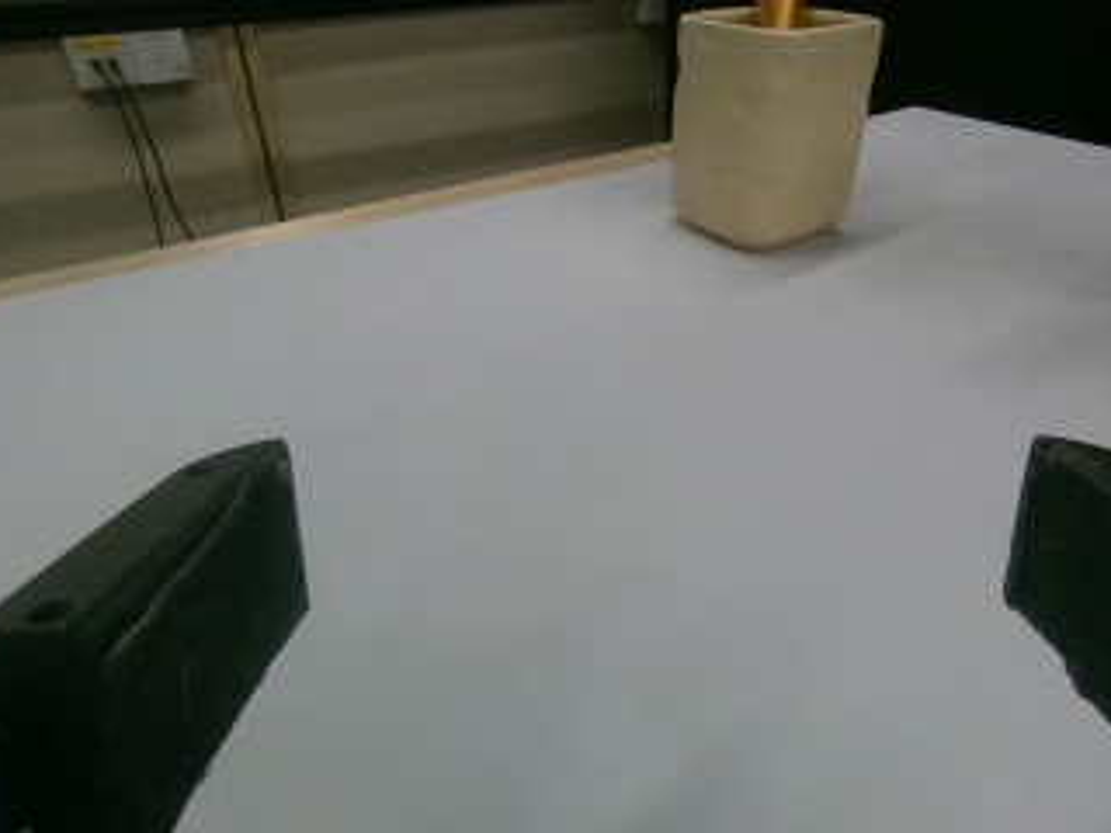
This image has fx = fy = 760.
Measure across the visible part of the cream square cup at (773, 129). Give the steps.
Real size ~ 9.7 cm
Edges: (674, 125), (861, 133)
Size in the image = sqrt((861 - 674)**2 + (133 - 125)**2) = 187 px
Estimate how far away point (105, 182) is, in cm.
128.0
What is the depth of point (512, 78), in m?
1.640
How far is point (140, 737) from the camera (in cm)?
5.9
